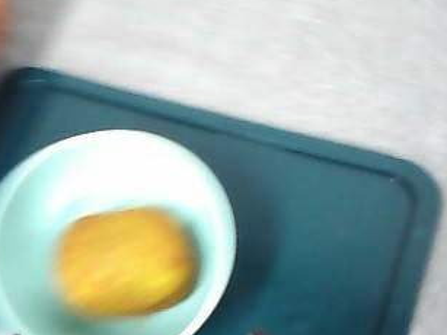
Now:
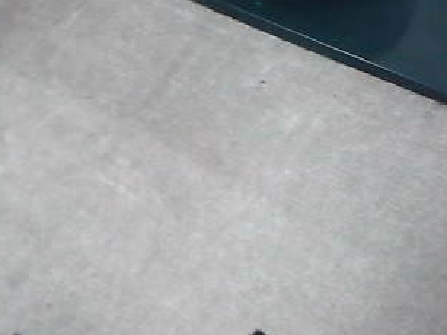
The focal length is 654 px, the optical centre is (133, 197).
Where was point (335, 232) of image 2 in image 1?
out of view
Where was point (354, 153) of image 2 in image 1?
out of view
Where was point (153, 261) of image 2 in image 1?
out of view
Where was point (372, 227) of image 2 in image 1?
out of view
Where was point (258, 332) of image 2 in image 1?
on the gripper
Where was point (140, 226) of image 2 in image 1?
out of view
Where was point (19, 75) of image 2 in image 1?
out of view
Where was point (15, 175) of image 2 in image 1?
out of view
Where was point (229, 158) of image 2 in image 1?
out of view
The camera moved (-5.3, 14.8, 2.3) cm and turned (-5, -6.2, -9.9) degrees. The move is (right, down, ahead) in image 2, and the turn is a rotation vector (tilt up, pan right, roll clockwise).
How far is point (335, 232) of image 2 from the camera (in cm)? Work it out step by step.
Same point in image 1: out of view, so can't triangulate
Depth by eye ~ 28.7 cm
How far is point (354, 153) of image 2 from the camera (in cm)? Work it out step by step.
Same point in image 1: out of view, so can't triangulate
Depth by eye ~ 29.7 cm
